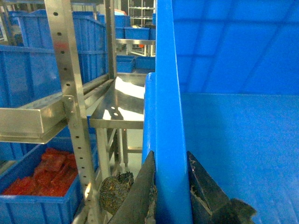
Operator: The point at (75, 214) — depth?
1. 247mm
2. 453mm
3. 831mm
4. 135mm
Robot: 3. 831mm
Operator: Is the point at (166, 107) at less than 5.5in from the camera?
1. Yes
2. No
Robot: 1. Yes
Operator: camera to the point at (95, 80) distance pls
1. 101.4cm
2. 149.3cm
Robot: 1. 101.4cm
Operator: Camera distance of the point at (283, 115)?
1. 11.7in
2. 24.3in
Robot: 1. 11.7in
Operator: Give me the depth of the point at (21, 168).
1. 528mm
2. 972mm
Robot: 2. 972mm
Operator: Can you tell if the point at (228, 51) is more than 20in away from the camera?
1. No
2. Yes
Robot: 1. No
